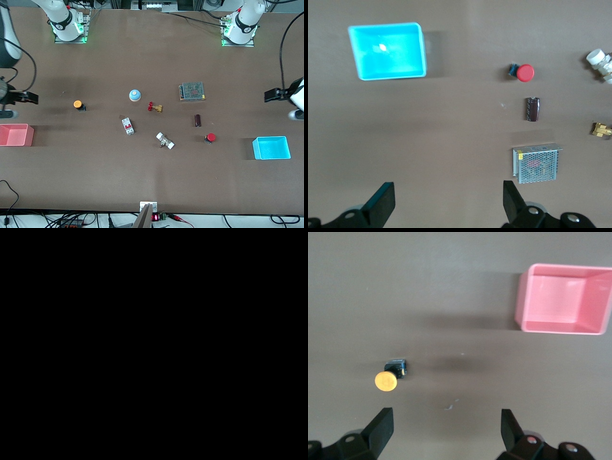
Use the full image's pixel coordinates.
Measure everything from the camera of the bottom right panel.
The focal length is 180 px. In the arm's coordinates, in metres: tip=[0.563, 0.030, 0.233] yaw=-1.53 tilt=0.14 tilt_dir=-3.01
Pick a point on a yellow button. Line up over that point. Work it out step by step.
Yellow button: pixel (386, 380)
Spot straight below the gripper: (453, 347)
Offset right in the image ≈ -0.118 m
Offset up in the image ≈ -0.039 m
Image right, in the arm's axes = (cos(yaw), sin(yaw)) = (cos(-1.53), sin(-1.53)) = (0.041, -0.999)
Image up, in the arm's axes = (-sin(yaw), cos(yaw)) = (0.999, 0.041)
Move = offset right * image right + offset up * image up = -0.118 * (0.041, -0.999) + (-0.039) * (0.999, 0.041) = (-0.044, 0.116) m
Target = tip + move = (0.563, 0.030) + (-0.044, 0.116) = (0.519, 0.146) m
Distance to move = sqrt((-0.044)^2 + 0.116^2) = 0.124 m
Lined up before moving (within 0.02 m)? 0.124 >= 0.02, so no
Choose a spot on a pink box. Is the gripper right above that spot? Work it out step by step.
Pink box: pixel (564, 298)
Spot straight below the gripper: (453, 347)
Offset right in the image ≈ 0.226 m
Offset up in the image ≈ 0.097 m
Image right, in the arm's axes = (cos(yaw), sin(yaw)) = (cos(-1.53), sin(-1.53)) = (0.041, -0.999)
Image up, in the arm's axes = (-sin(yaw), cos(yaw)) = (0.999, 0.041)
Move = offset right * image right + offset up * image up = 0.226 * (0.041, -0.999) + 0.097 * (0.999, 0.041) = (0.106, -0.222) m
Target = tip + move = (0.563, 0.030) + (0.106, -0.222) = (0.669, -0.192) m
Distance to move = sqrt(0.106^2 + (-0.222)^2) = 0.246 m
Lined up (within 0.02 m)? 0.246 >= 0.02, so no
